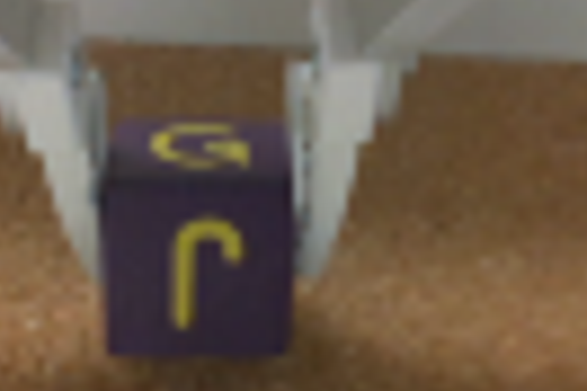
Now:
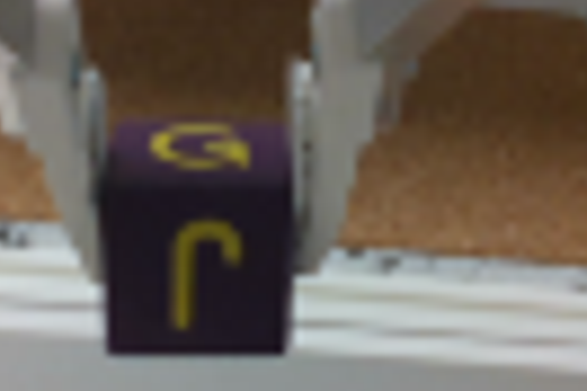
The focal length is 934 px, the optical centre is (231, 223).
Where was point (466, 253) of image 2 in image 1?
out of view
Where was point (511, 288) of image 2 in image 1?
out of view
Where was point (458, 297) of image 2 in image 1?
out of view
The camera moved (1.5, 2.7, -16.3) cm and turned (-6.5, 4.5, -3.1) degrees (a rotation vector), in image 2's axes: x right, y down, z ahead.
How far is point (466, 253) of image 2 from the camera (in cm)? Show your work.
In image 1: out of view, so can't triangulate
Depth ≈ 35.6 cm
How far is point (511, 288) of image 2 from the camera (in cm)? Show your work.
In image 1: out of view, so can't triangulate
Depth ≈ 35.4 cm
